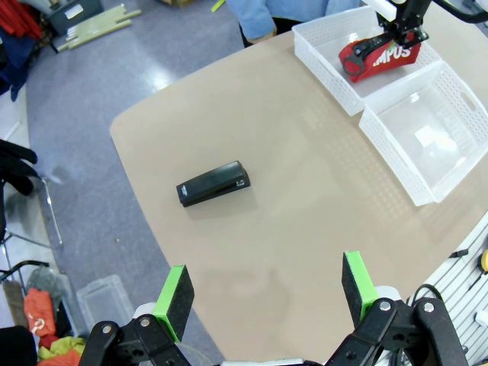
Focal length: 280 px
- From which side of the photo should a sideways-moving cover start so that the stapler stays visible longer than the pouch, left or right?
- right
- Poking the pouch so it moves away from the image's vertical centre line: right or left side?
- left
